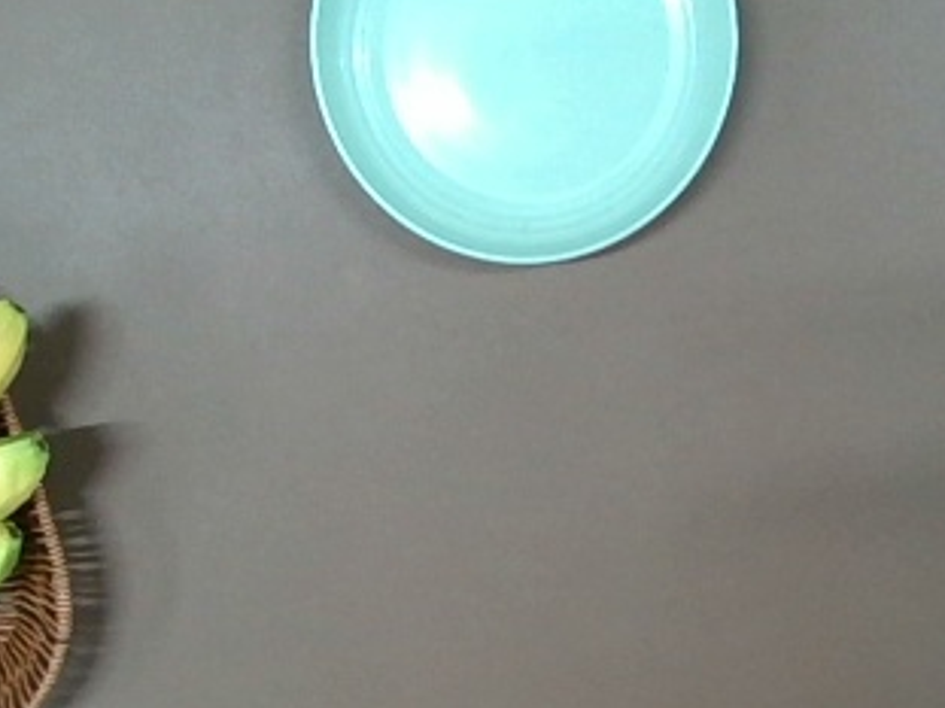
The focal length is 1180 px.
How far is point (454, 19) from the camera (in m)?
0.56
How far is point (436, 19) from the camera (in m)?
0.56
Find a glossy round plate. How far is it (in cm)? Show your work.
Position in the image: (527, 13)
Opposite edges: (311, 39), (736, 39)
Span in the image = 736 − 311 = 425 px
Actual span ≈ 19.9 cm
Depth = focal length × actual span ÷ span in the image = 1180 × 19.9 ÷ 425 = 55.3 cm
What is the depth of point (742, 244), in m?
0.59
